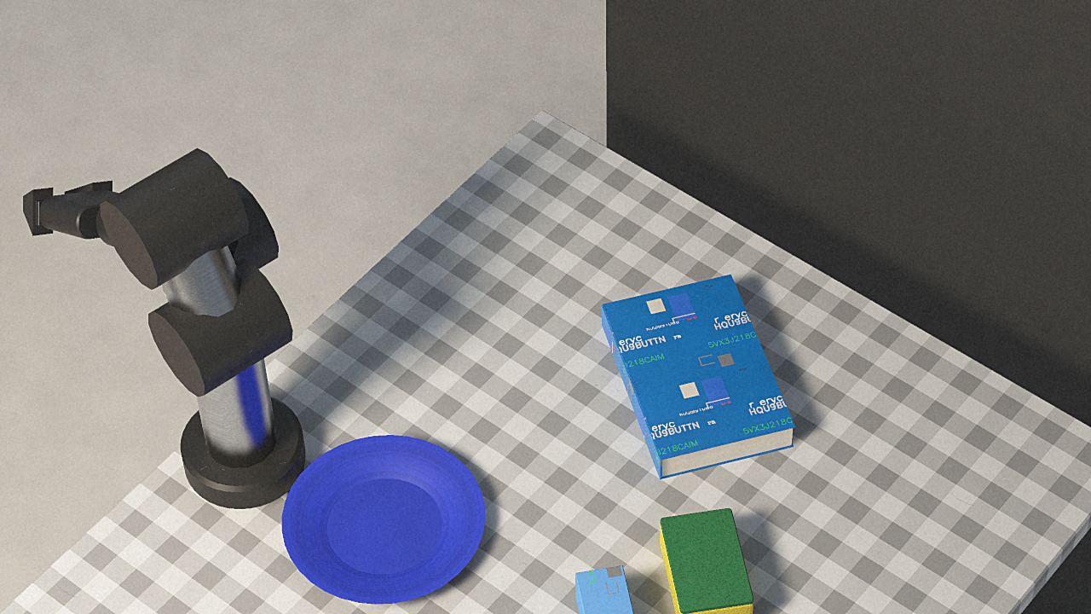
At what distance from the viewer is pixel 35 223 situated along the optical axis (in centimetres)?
252.5

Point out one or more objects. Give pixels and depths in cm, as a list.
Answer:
- book (696, 376): 250.4 cm

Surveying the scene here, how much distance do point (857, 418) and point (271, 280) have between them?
1.18 m

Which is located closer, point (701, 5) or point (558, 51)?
point (701, 5)

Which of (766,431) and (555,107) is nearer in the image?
(766,431)

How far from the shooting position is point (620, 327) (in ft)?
8.34

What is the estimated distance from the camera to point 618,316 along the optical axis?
100.40 inches

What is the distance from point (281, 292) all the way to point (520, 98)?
1.483 ft

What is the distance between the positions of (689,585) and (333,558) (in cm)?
32.1

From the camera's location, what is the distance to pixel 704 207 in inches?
105.26

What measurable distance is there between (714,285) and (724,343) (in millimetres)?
70

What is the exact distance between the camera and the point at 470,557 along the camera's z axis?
2.40 metres

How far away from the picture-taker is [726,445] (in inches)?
96.92

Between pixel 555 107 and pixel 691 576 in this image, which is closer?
pixel 691 576

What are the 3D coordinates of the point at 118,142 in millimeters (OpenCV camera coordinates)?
(-574, -221, 3643)

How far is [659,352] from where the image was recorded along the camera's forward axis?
2.52 metres

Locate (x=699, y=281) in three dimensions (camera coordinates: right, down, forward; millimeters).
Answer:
(146, -24, 2575)

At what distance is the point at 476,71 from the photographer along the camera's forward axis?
12.179ft
